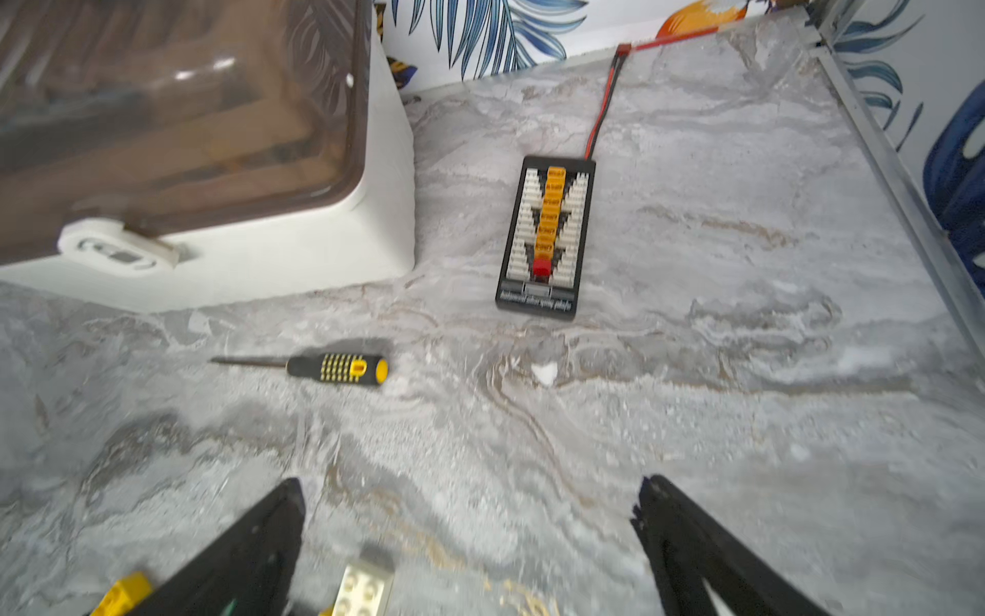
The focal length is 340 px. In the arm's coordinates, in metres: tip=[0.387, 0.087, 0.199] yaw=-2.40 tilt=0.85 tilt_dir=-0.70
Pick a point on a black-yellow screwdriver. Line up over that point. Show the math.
Black-yellow screwdriver: at (347, 368)
Where the gripper would land: (516, 466)
Error right in the picture ≈ -0.136 m
Error up in the picture ≈ 0.069 m
Picture right, in the arm's axes = (cos(yaw), sin(yaw)) = (cos(-2.40), sin(-2.40)) = (-0.737, -0.675)
Picture up, in the arm's axes = (-sin(yaw), cos(yaw)) = (0.675, -0.737)
Move = error right × picture right + error up × picture up = -0.136 × (-0.737, -0.675) + 0.069 × (0.675, -0.737) = (0.147, 0.041) m
Target = tip + move = (0.387, 0.087) + (0.147, 0.041) = (0.534, 0.128) m
Length of the move = √(0.147² + 0.041²) = 0.153 m
Lined up before the move (within 0.02 m)? 0.153 ≥ 0.02, so no
